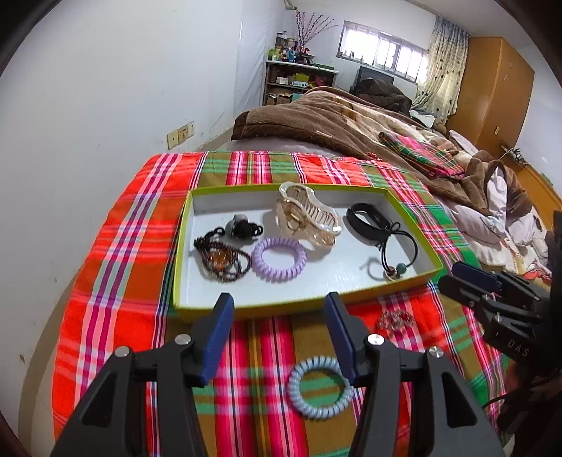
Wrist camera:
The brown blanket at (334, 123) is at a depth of 54.0 cm.
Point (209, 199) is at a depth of 24.8 cm.
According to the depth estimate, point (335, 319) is 9.4 cm from the camera.
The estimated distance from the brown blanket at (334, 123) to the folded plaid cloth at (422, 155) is 36.6 cm.
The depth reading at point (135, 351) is 13.5 cm.
